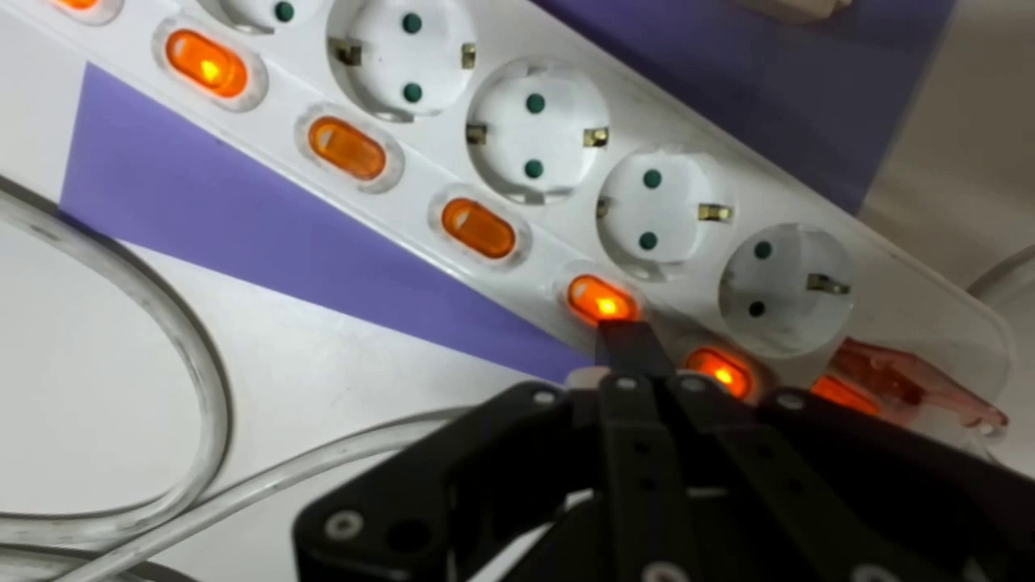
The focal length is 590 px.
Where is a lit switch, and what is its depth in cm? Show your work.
Location: (599, 299)
Endpoints: (569, 286), (631, 319)
Apparent size = √((631 - 569)² + (319 - 286)²) = 70 px
Actual size ≈ 2.0 cm
Distance = focal length · actual size / apparent size = 590 · 2.0 / 70 = 16.9 cm
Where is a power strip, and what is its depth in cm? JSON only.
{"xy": [906, 299], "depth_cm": 17.2}
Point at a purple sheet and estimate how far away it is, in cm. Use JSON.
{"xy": [267, 221], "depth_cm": 20.3}
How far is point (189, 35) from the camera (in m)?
0.156
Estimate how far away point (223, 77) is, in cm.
15.8
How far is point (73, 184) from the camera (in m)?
0.199
